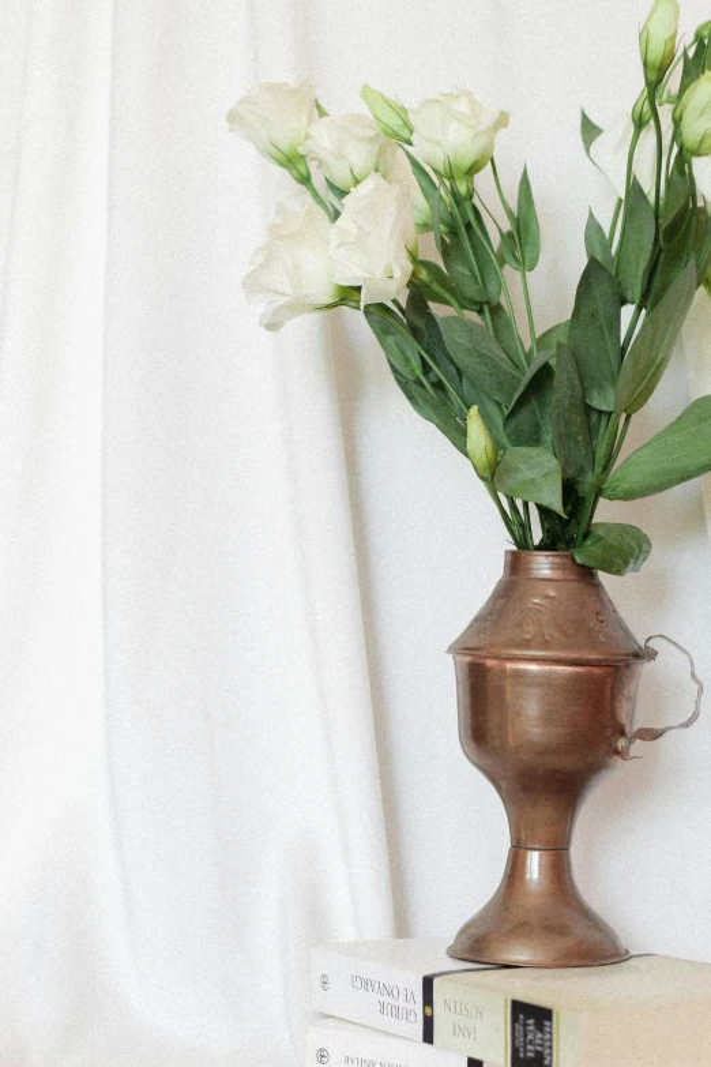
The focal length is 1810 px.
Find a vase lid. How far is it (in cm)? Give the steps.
Location: (548, 615)
Opposite edges: (478, 612), (624, 622)
Apparent size = sqrt((624 - 478)^2 + (622 - 612)^2) = 146 px
Real size: about 6.9 cm
Distance from the camera = focal length * real size / apparent size = 1810 * 6.9 / 146 = 85.5 cm
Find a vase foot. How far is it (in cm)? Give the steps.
Location: (538, 919)
Opposite edges: (470, 919), (613, 931)
Apparent size = sqrt((613 - 470)^2 + (931 - 919)^2) = 144 px
Real size: about 6.7 cm
Distance from the camera = focal length * real size / apparent size = 1810 * 6.7 / 144 = 84.2 cm
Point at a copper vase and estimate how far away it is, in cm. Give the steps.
Location: (542, 748)
Opposite edges: (538, 965), (550, 552)
Apparent size = sqrt((550 - 538)^2 + (965 - 552)^2) = 413 px
Real size: about 19.3 cm
Distance from the camera = focal length * real size / apparent size = 1810 * 19.3 / 413 = 84.6 cm
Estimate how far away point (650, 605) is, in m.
1.053
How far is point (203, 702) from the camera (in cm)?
103.2
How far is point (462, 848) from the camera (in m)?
1.053
